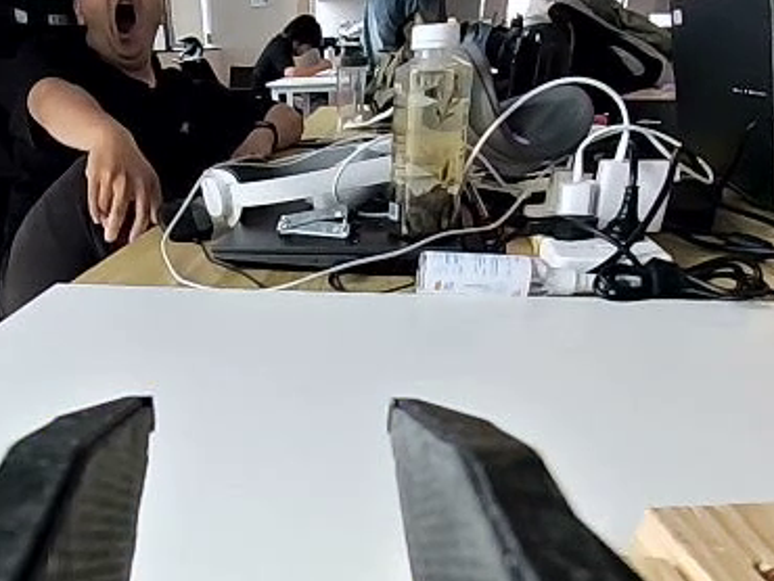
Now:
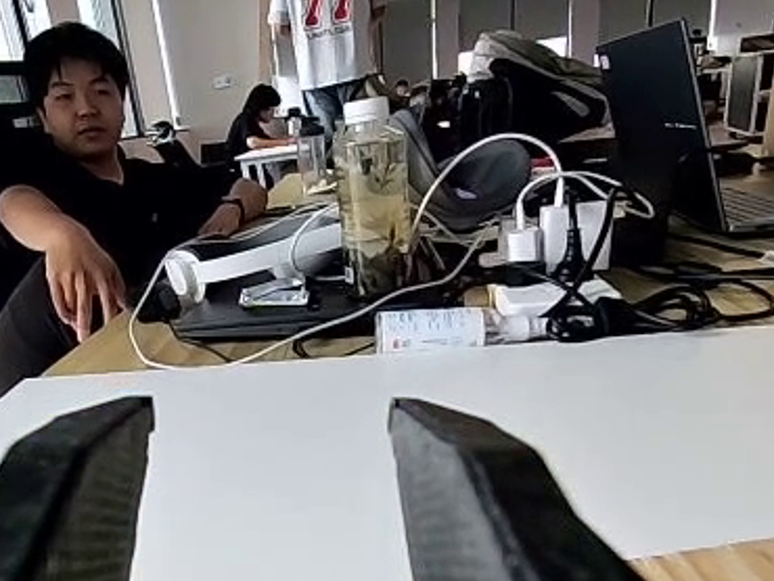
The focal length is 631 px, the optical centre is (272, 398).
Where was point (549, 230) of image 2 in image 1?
[605, 185]
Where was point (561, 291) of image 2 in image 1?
[612, 248]
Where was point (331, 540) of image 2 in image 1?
[371, 466]
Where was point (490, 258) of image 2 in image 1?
[537, 209]
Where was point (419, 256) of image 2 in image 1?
[464, 200]
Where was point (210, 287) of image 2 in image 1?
[245, 211]
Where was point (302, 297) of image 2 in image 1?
[342, 230]
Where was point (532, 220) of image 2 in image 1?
[589, 173]
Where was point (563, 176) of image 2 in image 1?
[629, 129]
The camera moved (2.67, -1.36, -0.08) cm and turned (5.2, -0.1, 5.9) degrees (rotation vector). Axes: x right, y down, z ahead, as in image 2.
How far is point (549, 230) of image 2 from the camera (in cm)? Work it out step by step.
In image 1: (605, 185)
Lens distortion: small
With the camera's turn undone = (605, 185) rotated by (-5.2, 0.1, -5.9) degrees = (577, 215)
Shift in x = 577 - 549 = 28 px
Pixels from centre = 577 - 272 = 305 px
Depth = (focal length * move right - pixels from centre * move ahead) / shift = (631 * 2.67 - 305 * (-0.08)) / 28 = (1684.77 - (-24.4)) / 28 = 1709.17 / 28 = 61.0 cm
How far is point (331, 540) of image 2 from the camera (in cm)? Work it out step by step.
In image 1: (371, 466)
Lens distortion: small
With the camera's turn undone = (371, 466) rotated by (-5.2, 0.1, -5.9) degrees = (383, 514)
Shift in x = 383 - 331 = 52 px
Pixels from centre = 383 - 272 = 111 px
Depth = (focal length * move right - pixels from centre * move ahead) / shift = (631 * 2.67 - 111 * (-0.08)) / 52 = (1684.77 - (-8.88)) / 52 = 1693.65 / 52 = 32.6 cm
